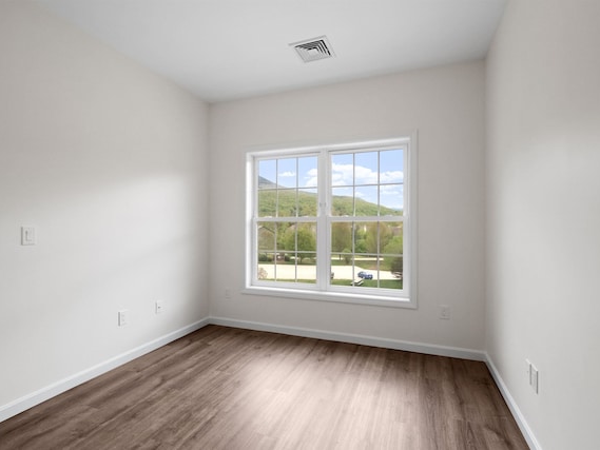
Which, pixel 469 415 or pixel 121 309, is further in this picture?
pixel 121 309

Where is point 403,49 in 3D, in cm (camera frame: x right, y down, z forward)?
(87, -148, 268)

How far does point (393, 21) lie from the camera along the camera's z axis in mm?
2333

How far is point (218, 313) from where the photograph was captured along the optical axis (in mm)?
3856

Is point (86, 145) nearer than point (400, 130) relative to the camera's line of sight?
Yes

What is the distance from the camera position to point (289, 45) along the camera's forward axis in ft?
8.69

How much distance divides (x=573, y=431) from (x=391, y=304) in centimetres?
183

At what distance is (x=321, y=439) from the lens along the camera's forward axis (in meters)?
1.78

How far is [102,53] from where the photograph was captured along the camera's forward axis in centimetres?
261

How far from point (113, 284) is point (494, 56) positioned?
3.61 m

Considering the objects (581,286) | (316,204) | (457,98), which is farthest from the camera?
(316,204)

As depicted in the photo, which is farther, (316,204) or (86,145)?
(316,204)

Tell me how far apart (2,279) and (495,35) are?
3.83 m

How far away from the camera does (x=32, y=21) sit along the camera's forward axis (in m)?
2.13

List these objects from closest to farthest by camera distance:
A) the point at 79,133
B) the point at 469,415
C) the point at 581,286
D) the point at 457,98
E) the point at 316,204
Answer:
the point at 581,286
the point at 469,415
the point at 79,133
the point at 457,98
the point at 316,204

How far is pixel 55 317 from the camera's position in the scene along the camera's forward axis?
225cm

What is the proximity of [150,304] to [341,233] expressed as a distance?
6.70 feet

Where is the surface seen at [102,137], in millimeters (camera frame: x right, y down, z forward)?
(-1614, -716, 2612)

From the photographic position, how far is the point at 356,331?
323cm

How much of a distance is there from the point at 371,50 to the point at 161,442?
3.16 meters

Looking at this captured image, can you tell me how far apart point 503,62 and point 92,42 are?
3.11 meters

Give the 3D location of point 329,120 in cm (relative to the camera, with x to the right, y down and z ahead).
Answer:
(31, -110, 334)

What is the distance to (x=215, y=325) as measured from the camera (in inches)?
151
